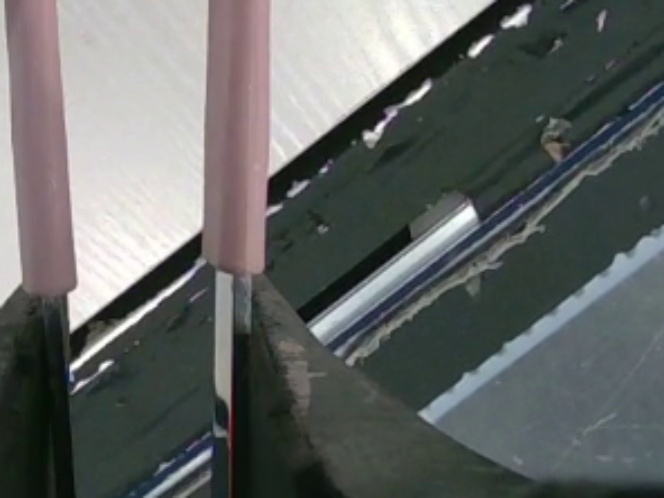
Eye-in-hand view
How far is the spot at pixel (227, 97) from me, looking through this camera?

4.3 inches.

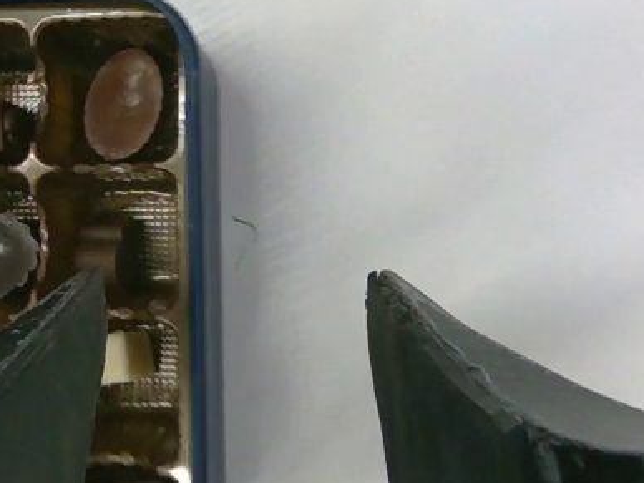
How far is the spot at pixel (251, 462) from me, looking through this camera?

9.8 inches.

